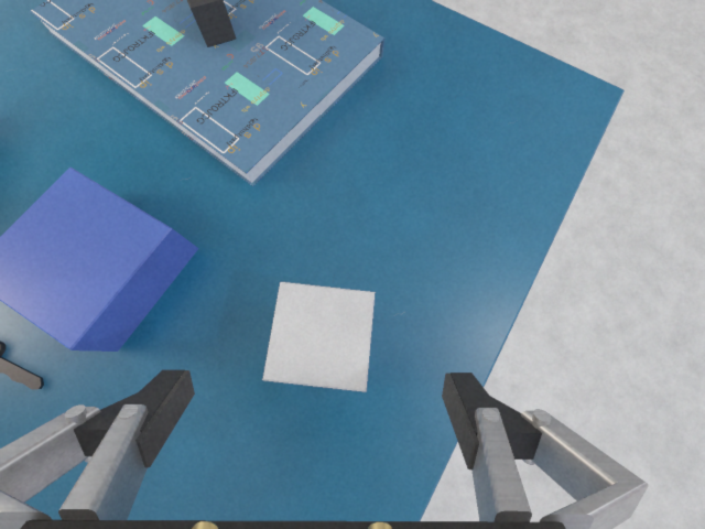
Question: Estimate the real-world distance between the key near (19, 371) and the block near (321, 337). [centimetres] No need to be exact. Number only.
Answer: 18

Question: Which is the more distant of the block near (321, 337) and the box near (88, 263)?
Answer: box

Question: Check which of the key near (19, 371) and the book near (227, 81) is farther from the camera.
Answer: book

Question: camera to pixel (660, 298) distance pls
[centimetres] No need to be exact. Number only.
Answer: 92

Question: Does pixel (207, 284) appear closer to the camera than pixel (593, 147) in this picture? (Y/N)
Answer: Y

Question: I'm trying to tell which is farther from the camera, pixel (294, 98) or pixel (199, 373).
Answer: pixel (294, 98)

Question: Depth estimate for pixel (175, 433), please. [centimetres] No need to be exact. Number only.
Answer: 17

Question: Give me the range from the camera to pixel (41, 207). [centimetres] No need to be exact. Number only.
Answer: 17

